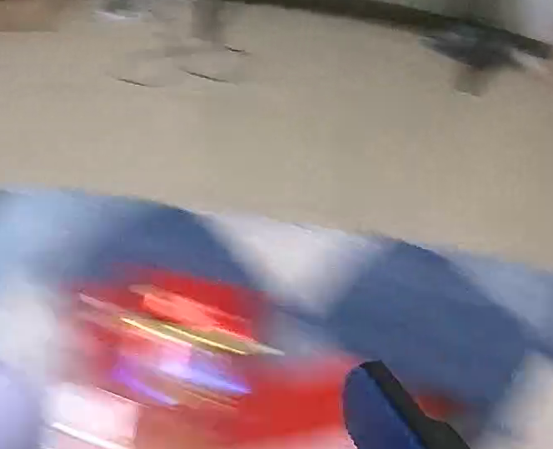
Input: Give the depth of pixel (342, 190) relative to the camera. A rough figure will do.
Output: approximately 108 cm
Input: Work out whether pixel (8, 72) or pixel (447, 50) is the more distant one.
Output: pixel (447, 50)
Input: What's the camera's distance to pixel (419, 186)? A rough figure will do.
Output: approximately 112 cm
